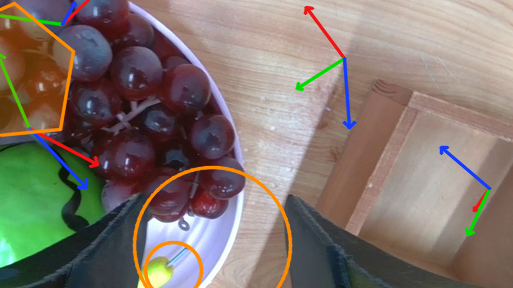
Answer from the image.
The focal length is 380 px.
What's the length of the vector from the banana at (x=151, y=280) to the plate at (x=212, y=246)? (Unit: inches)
1.5
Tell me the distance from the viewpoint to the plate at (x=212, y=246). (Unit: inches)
8.0
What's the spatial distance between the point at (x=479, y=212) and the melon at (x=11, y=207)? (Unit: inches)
9.3
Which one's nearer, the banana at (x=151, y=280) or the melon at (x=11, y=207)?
melon
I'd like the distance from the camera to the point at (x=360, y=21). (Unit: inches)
7.7
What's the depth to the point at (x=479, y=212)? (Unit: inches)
8.8
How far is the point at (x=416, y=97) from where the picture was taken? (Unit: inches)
6.2
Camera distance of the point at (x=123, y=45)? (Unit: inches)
5.9
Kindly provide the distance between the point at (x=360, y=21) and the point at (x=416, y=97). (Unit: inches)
2.3
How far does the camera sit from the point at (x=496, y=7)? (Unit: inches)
7.7
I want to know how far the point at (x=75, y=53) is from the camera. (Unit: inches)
5.0
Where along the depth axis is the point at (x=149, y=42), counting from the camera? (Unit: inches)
6.3
